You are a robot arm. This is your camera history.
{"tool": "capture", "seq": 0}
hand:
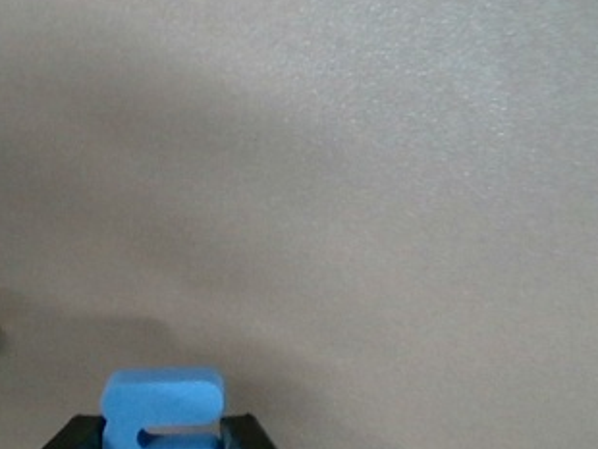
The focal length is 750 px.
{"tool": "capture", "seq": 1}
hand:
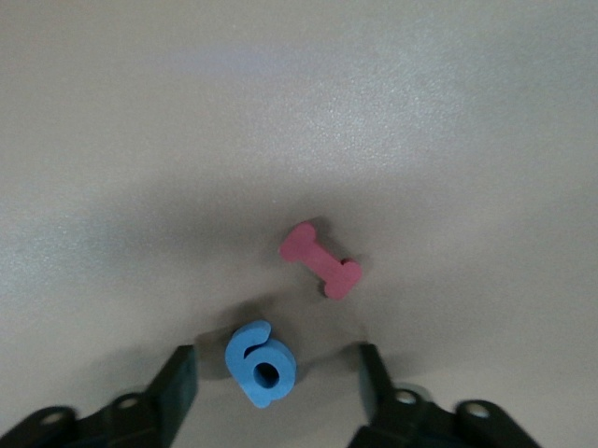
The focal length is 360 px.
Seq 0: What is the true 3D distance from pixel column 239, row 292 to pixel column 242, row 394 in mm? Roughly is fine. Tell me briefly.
roughly 26 millimetres
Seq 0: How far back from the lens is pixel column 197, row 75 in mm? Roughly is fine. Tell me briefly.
I'd estimate 170 millimetres.
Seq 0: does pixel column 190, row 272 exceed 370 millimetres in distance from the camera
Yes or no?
no
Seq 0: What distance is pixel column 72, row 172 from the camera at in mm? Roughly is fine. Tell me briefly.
About 170 millimetres.
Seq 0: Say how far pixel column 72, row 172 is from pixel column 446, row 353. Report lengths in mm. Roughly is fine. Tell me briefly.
Somewhere around 101 millimetres.
